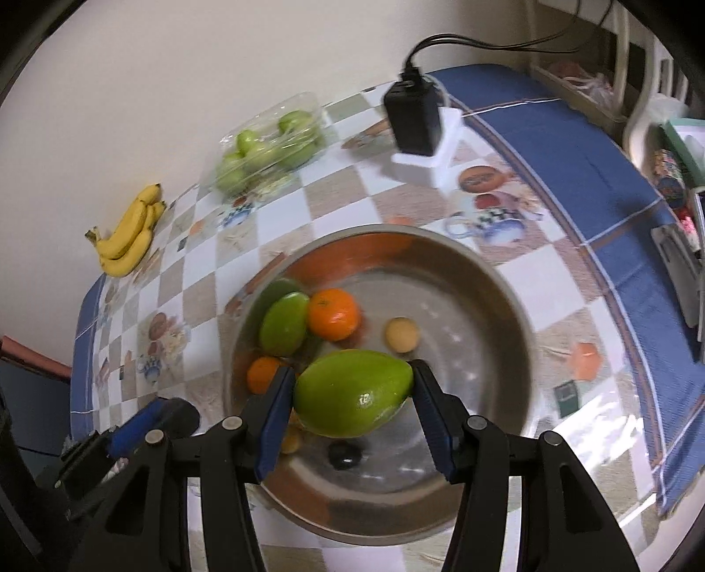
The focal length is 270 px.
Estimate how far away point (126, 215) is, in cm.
36.9
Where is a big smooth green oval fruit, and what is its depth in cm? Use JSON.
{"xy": [348, 392], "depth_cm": 9.9}
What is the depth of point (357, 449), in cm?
16.4
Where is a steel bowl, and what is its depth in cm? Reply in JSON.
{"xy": [476, 344], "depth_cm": 17.6}
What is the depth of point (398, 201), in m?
0.24
